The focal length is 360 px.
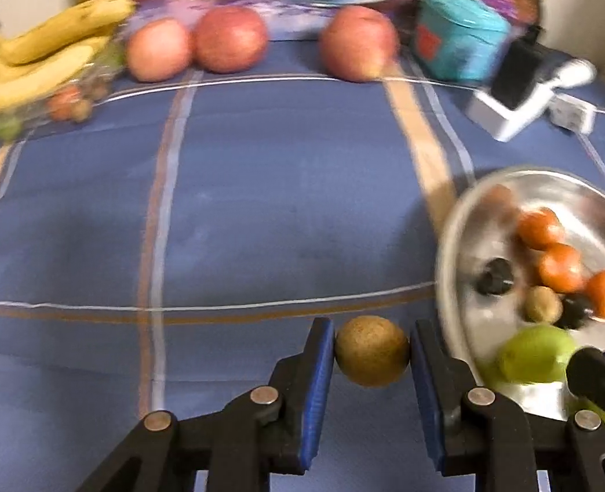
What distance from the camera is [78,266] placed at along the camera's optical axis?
0.723 ft

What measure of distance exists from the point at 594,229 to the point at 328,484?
0.289m

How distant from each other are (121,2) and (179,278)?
0.268 m

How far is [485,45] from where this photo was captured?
0.294m

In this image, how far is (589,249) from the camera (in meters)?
0.229

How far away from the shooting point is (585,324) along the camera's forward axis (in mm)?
183

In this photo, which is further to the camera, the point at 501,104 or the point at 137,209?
the point at 501,104

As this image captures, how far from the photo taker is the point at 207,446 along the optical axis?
0.072m

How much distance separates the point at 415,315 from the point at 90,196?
25.8cm

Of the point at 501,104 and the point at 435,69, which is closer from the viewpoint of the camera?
the point at 501,104

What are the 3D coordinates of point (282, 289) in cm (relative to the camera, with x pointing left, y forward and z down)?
(1.2, 21.6, 2.7)

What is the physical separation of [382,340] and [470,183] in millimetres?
195

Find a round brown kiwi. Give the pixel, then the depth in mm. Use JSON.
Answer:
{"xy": [372, 358], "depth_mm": 110}

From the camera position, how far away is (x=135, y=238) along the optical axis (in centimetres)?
23.2

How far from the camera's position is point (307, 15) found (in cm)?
34.3

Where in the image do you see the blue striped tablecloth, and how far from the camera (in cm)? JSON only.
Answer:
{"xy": [246, 232], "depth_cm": 23.5}

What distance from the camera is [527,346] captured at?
16.5 centimetres

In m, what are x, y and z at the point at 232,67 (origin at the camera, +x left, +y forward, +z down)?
(0.075, 0.315, -0.173)

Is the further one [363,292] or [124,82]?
[124,82]
